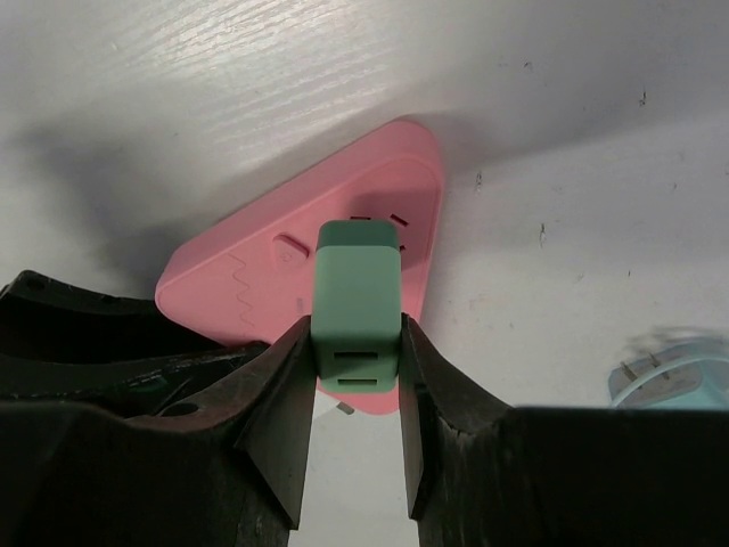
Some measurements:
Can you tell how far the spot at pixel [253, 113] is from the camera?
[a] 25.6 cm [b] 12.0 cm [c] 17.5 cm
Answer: [c] 17.5 cm
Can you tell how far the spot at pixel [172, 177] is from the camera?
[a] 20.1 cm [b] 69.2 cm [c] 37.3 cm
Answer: [a] 20.1 cm
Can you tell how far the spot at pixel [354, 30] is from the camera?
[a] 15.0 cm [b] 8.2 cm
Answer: [a] 15.0 cm
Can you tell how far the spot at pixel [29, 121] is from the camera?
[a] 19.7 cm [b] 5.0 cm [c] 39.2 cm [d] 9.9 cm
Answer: [a] 19.7 cm
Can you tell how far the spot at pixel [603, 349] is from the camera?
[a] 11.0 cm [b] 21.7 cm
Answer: [b] 21.7 cm
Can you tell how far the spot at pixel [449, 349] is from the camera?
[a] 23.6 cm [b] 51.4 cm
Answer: [a] 23.6 cm
